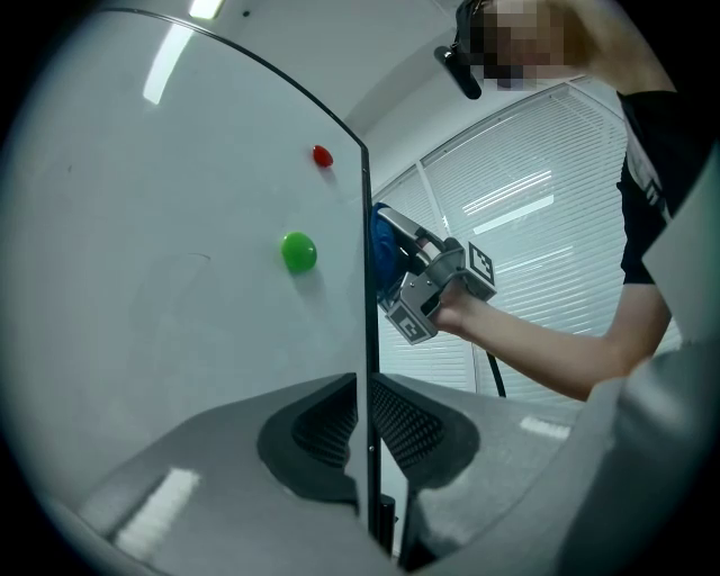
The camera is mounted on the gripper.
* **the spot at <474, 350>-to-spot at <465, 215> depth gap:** 10.8 cm
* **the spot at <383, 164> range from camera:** 111.7 cm
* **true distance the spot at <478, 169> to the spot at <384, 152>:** 84.2 cm
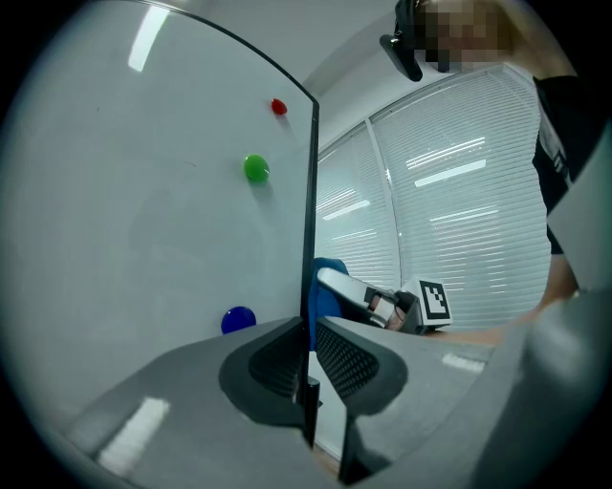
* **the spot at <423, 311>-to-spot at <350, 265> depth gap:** 63.2 cm
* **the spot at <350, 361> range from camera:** 6.5 cm
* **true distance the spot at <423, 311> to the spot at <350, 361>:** 11.9 cm
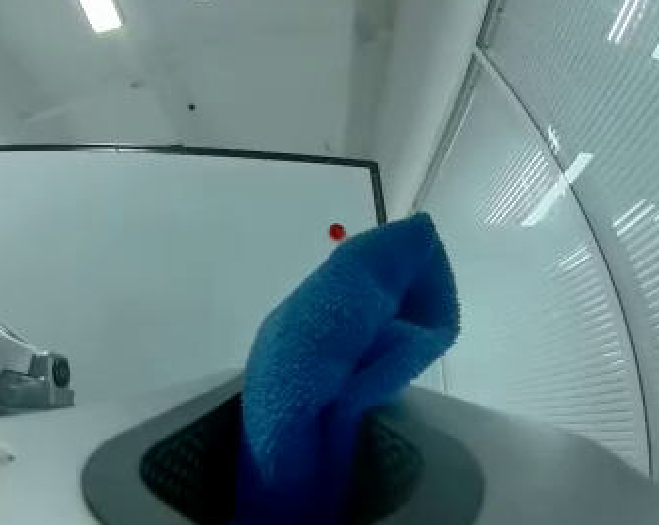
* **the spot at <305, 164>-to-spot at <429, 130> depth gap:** 93.7 cm
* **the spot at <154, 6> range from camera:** 121.2 cm
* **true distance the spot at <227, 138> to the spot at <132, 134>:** 85.3 cm
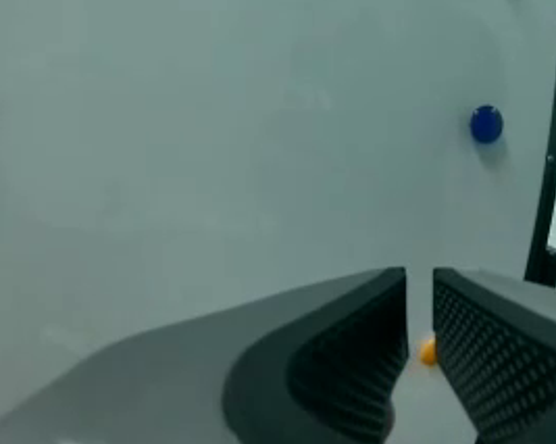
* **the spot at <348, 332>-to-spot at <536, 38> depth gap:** 7.1 cm
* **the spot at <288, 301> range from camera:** 9.7 cm
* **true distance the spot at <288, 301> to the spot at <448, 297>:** 5.0 cm
